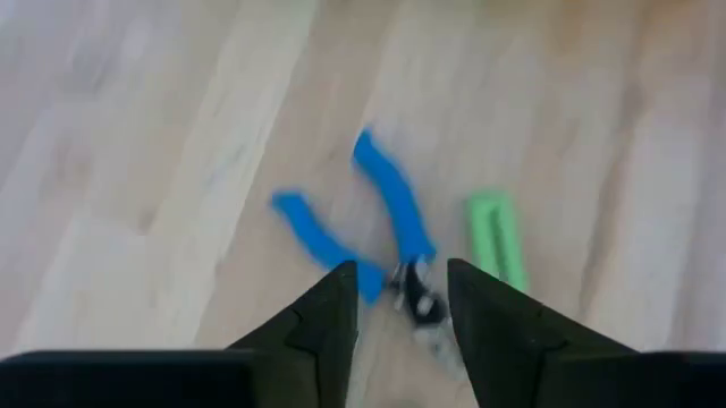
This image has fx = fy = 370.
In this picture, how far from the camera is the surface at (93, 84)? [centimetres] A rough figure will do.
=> 22 cm
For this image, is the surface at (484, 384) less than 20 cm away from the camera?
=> yes
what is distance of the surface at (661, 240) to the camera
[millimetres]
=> 198 mm
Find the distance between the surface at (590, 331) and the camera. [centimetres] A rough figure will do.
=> 6 cm
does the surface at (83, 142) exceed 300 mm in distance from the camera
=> no
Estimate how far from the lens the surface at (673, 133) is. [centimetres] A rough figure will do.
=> 21 cm
